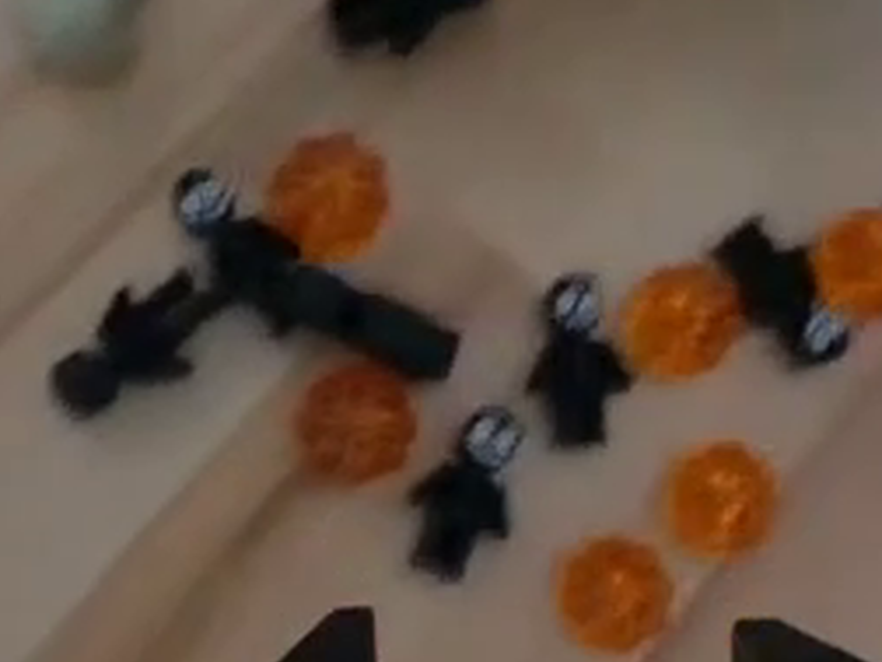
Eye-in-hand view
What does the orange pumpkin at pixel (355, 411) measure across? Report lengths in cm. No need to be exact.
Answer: Around 2cm
